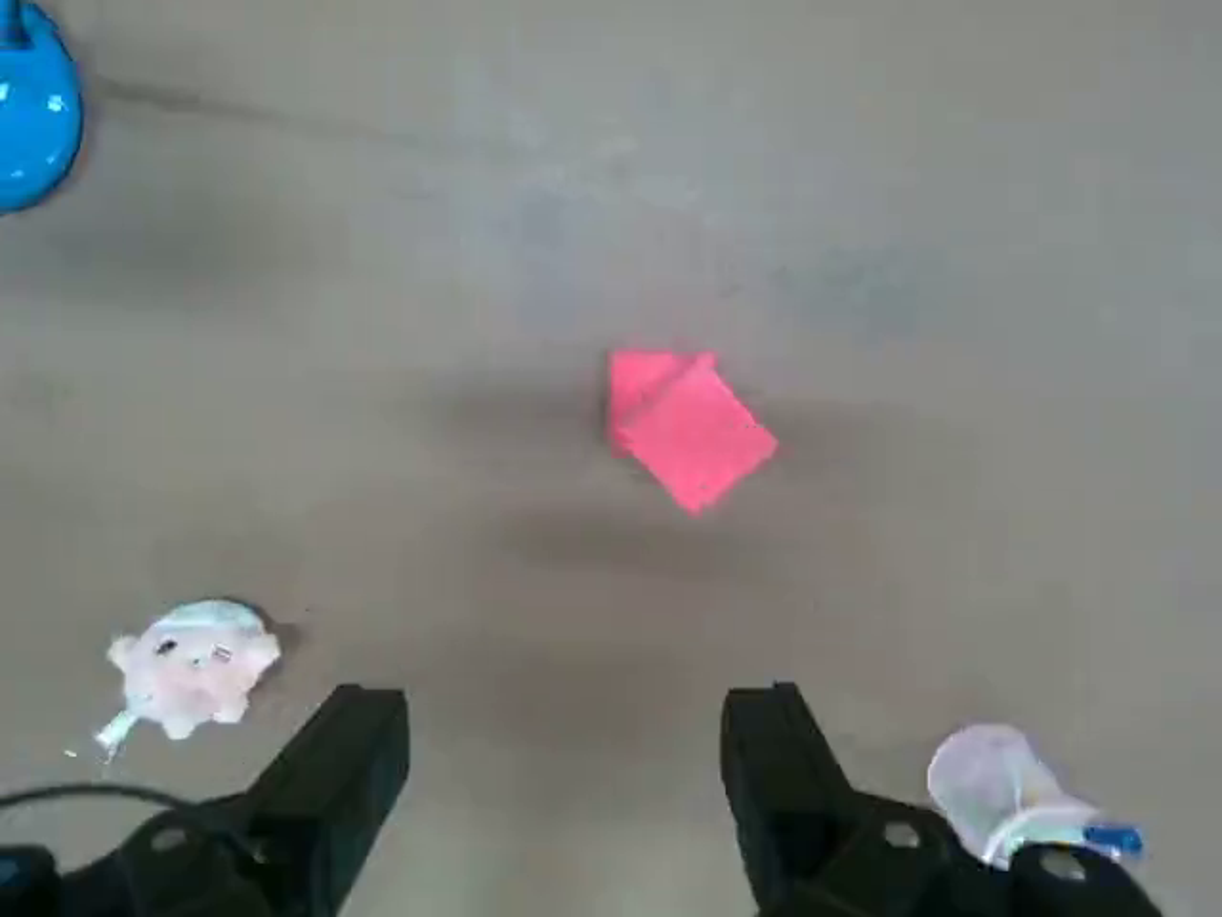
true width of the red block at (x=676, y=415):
5.9 cm
